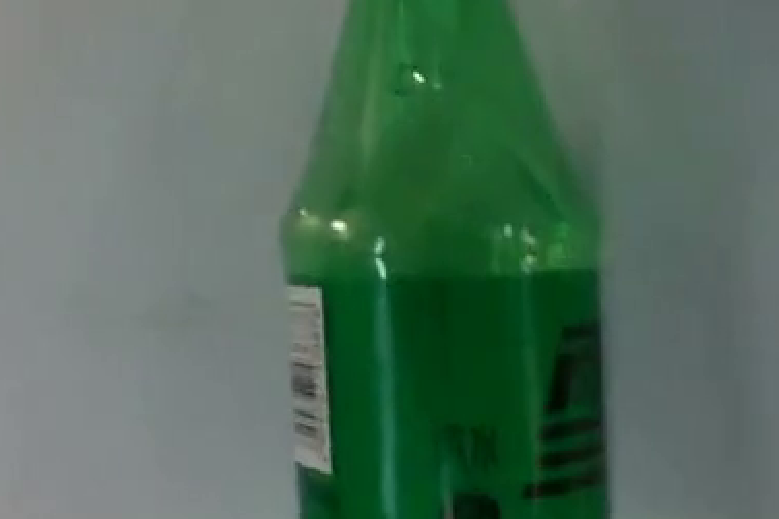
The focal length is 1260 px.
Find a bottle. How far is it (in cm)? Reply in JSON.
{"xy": [443, 245], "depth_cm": 22.0}
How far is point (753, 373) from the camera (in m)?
0.27
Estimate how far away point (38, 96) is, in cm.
28.8
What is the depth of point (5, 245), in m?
0.29
